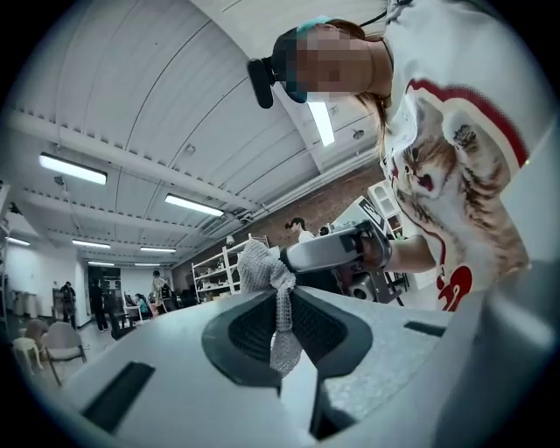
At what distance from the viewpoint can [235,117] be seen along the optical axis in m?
1.437

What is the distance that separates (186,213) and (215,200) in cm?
91.3

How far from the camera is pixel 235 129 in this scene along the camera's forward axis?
62.62 inches

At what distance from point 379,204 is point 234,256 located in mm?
3743

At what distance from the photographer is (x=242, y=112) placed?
1399mm

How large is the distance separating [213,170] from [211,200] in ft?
3.255

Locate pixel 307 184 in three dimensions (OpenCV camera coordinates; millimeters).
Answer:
(573, -833, 2828)

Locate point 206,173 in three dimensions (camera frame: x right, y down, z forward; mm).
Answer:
(-1375, -880, 2145)

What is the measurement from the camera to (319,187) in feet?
10.022

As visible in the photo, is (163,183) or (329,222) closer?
(163,183)

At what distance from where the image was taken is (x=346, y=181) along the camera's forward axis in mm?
2791

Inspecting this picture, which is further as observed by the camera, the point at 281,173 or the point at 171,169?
the point at 281,173

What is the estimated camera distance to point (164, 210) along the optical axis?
254.8 cm

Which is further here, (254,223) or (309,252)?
(254,223)

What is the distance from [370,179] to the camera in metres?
2.540

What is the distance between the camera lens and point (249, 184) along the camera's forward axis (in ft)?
9.274

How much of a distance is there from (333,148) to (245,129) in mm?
1802

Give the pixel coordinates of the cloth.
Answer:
(277,325)
